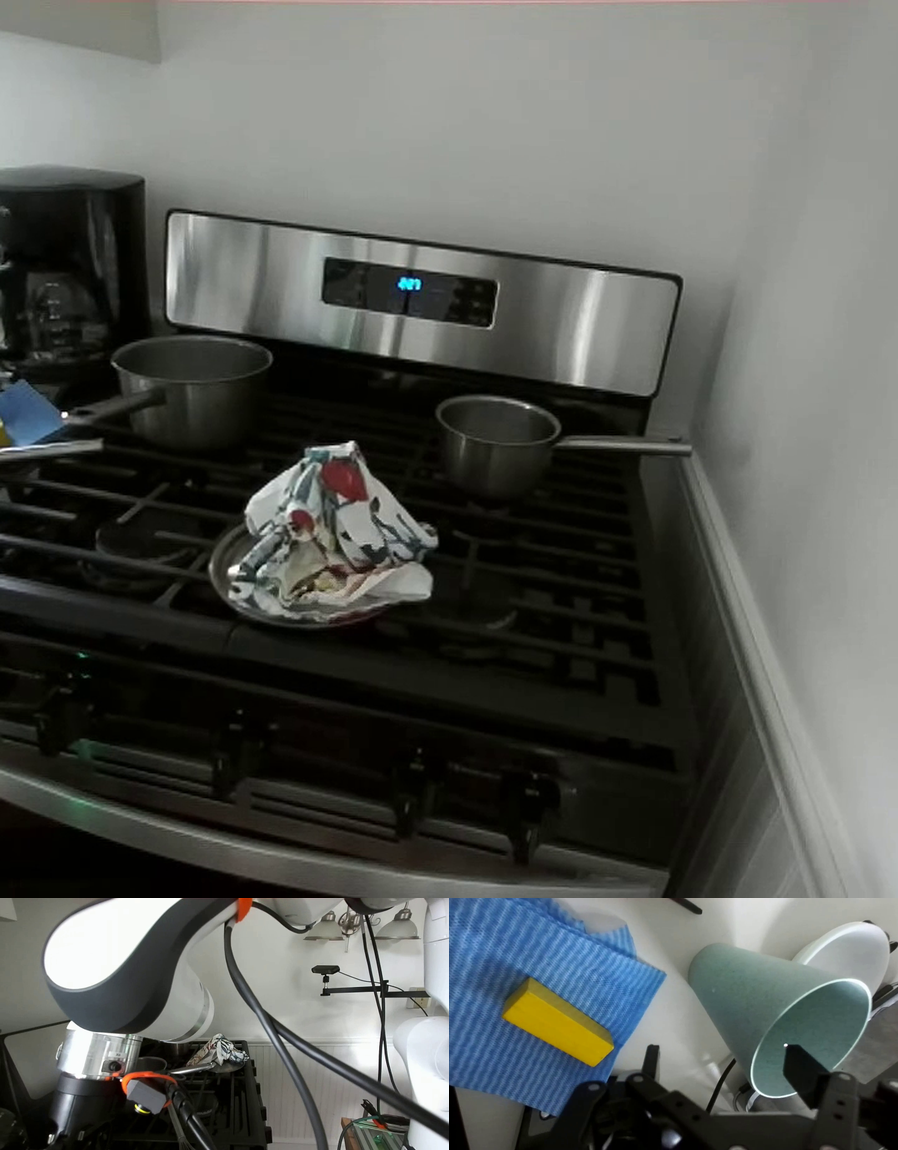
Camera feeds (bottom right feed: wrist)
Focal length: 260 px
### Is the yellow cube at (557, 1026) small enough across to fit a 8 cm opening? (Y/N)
Y.

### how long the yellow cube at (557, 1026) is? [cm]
8.4 cm.

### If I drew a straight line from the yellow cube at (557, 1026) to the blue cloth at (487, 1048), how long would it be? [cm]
6.6 cm.

